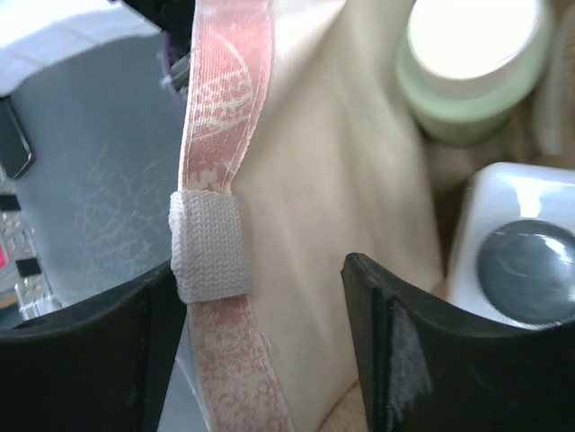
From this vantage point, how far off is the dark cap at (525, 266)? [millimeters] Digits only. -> 117
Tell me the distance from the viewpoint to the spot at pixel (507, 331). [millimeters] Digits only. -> 63
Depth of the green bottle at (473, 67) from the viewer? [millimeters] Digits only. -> 139
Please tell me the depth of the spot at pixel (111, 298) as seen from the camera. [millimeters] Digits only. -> 92
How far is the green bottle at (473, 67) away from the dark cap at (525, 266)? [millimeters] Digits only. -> 80
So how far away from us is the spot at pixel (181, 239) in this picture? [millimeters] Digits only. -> 110
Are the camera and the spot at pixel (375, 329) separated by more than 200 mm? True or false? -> False
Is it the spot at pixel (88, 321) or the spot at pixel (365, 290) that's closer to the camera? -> spot at pixel (88, 321)
